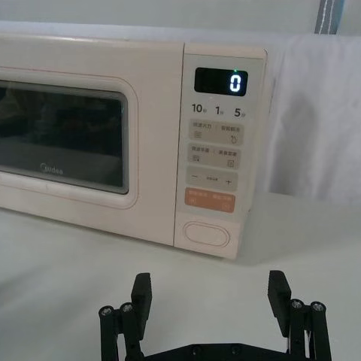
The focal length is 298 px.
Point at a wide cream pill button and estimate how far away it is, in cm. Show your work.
Position in the image: (207, 232)
Edge pixels: (183, 229), (229, 239)
Apparent span = √((229 − 183)² + (239 − 229)²) = 47 px
Physical span ≈ 5.7 cm
Depth = focal length × physical span ÷ apparent span = 298 × 5.7 ÷ 47 = 36.1 cm
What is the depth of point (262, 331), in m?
0.287
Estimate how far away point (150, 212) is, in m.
0.369
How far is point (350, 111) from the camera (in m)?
0.583
